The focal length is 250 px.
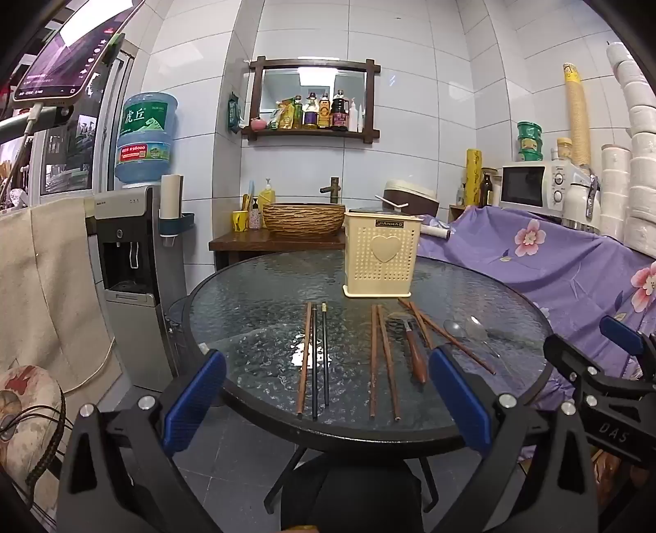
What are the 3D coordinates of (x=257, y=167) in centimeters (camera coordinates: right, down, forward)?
(-40.9, -63.8, 132.7)

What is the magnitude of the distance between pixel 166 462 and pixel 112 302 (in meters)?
1.176

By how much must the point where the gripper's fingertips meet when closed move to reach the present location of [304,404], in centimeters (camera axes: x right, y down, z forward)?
(-2.2, 8.7, 8.9)

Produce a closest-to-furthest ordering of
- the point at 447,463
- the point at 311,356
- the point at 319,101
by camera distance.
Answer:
the point at 311,356, the point at 447,463, the point at 319,101

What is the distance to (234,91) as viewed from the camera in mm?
977

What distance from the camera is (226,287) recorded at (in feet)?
1.693

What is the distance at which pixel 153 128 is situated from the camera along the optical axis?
68.1 cm

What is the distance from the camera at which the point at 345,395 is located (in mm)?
236

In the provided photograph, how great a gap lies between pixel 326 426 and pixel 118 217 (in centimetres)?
101.5

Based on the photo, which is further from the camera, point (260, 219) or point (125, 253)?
point (260, 219)

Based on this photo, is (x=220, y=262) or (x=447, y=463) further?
(x=220, y=262)

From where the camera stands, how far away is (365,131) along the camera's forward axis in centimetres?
123.9

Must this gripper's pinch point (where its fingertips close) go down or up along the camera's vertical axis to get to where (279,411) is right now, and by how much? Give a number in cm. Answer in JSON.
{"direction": "down", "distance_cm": 9.0}

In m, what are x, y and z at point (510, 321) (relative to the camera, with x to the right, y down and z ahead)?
(0.351, 0.085, 0.383)

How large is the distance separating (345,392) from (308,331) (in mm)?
127

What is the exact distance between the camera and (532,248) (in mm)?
717

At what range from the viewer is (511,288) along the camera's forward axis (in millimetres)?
556

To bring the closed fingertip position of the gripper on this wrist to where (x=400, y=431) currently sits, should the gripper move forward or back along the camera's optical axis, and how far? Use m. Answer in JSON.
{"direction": "forward", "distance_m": 0.054}

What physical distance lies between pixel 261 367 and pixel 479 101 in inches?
75.29

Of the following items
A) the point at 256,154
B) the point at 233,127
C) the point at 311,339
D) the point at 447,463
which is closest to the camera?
the point at 311,339

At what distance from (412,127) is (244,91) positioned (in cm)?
103.8

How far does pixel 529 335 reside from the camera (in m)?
0.328

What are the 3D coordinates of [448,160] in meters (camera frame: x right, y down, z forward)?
(0.773, -0.748, 1.351)

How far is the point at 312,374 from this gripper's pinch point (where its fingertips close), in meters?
0.153

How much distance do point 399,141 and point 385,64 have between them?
1.833 feet

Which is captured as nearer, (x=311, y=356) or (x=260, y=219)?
(x=311, y=356)

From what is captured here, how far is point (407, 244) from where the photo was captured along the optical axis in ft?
1.492
